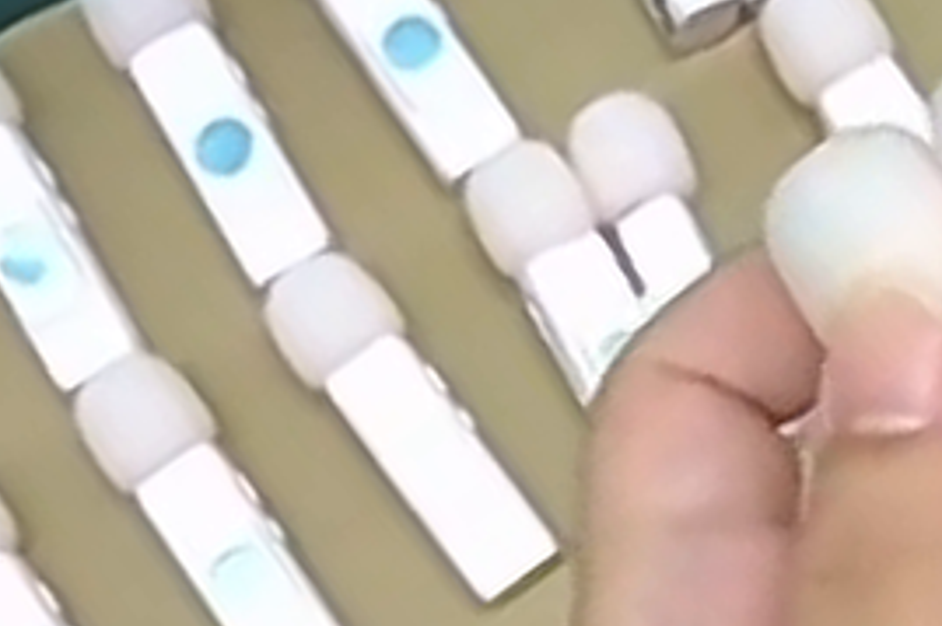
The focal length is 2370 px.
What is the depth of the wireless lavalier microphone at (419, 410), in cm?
39.2
